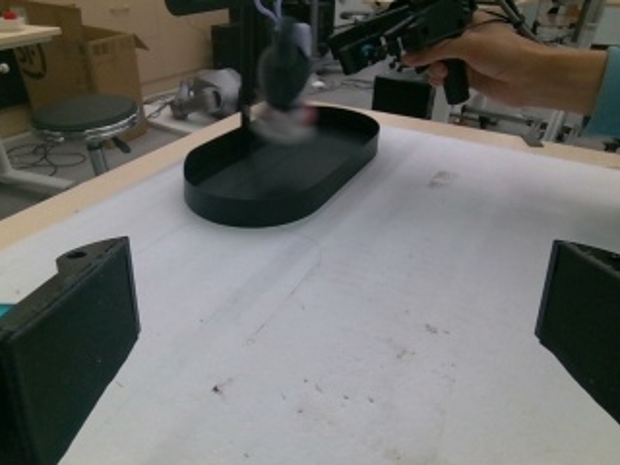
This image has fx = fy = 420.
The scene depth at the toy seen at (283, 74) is 16.4 inches.
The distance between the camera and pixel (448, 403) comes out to 9.4 inches.
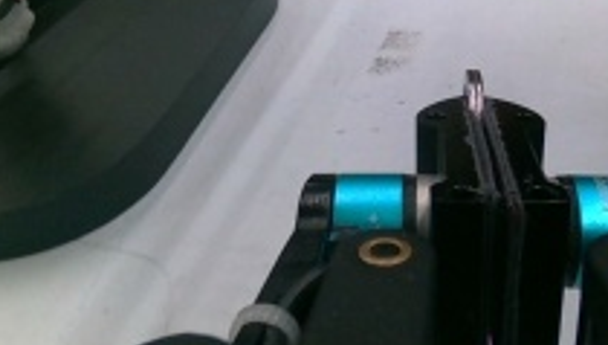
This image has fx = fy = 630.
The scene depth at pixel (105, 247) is 12.0 inches.
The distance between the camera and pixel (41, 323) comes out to 11.1 inches.
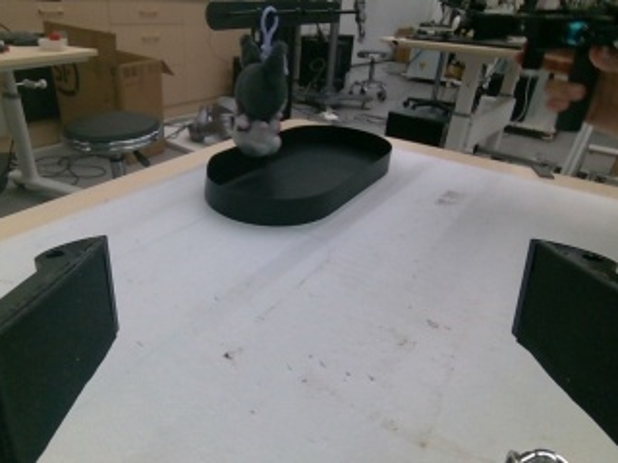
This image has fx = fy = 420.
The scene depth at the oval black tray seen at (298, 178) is 20.5 inches.
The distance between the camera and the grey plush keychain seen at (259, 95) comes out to 17.9 inches.
